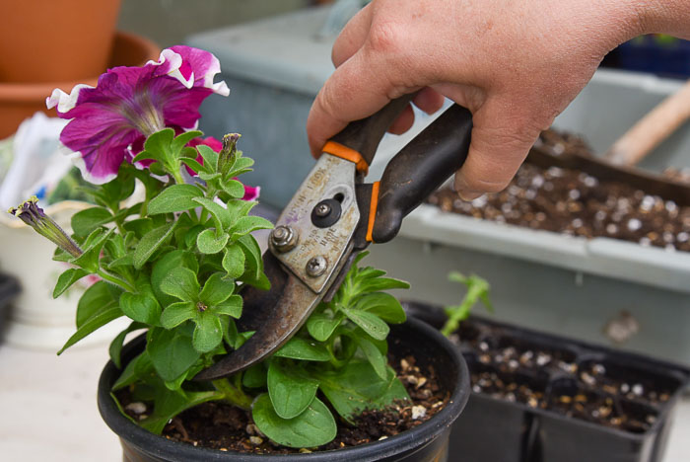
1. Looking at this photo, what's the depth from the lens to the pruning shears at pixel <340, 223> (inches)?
19.2 inches.
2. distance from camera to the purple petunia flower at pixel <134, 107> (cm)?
47.6 centimetres.
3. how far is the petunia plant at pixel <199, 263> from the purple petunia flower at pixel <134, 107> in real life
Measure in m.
0.070 metres.
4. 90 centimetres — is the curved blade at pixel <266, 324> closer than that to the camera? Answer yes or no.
Yes.
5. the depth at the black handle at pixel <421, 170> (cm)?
48.7 centimetres.
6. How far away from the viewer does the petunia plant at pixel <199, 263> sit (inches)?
18.6 inches.
